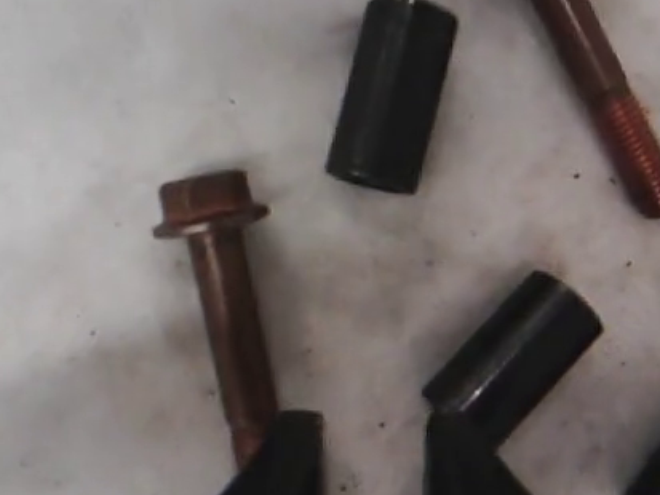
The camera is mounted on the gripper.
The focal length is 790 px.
1. How far is point <37, 443> away from point <433, 147> in inches? Just the number.
4
2. Along the viewing direction, how far away is point <435, 110> in inches? Just the number.
6
3. What's the depth of point <433, 147> in this frame in inches? Just the number.
6
4. Which has more distance from the camera: point <560, 272> or point <369, 131>?
point <560, 272>
5. Looking at this photo, what's the depth of point <366, 222> in inches? Just the number.
6
